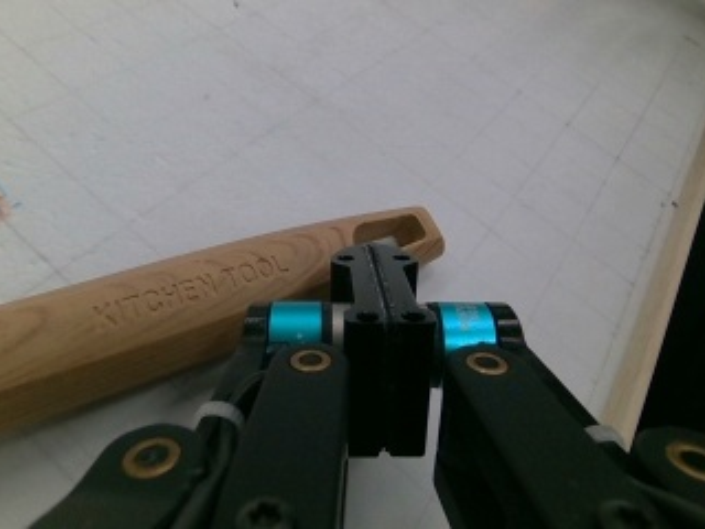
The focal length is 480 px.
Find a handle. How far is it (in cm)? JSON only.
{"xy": [142, 325], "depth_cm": 9.2}
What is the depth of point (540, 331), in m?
0.14
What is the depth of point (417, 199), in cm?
15.3
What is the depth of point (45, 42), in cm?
15.0
